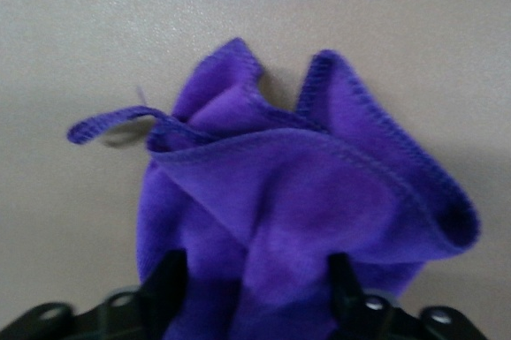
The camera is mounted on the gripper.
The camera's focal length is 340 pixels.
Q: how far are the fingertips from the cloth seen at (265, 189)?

2.2 in

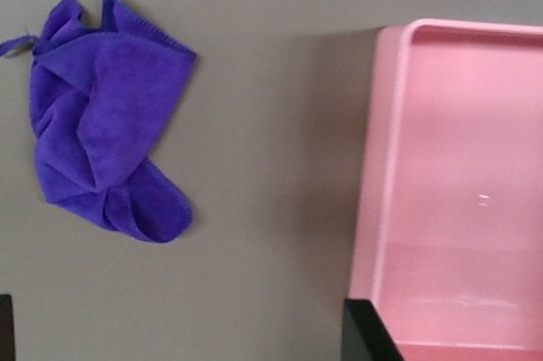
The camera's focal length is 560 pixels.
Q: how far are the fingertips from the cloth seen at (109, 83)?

12.3 in

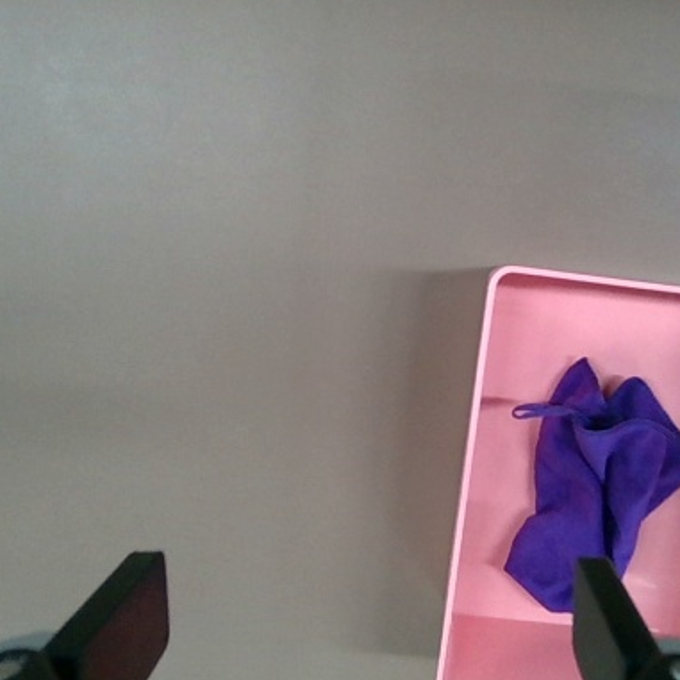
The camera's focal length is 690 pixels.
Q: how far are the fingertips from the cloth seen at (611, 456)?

15.7 in

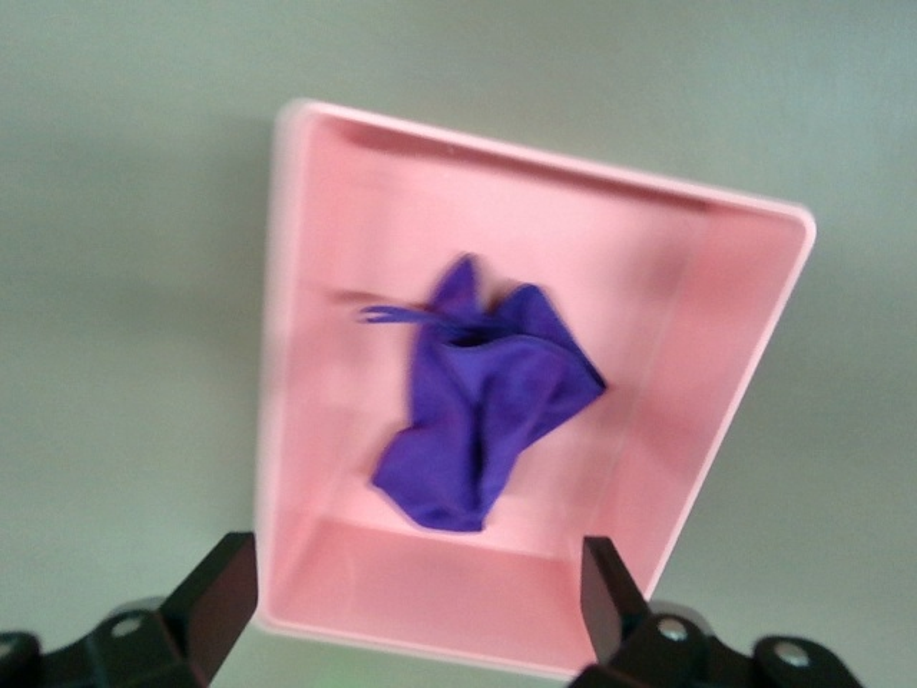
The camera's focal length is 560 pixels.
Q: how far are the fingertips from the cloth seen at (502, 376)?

7.7 in

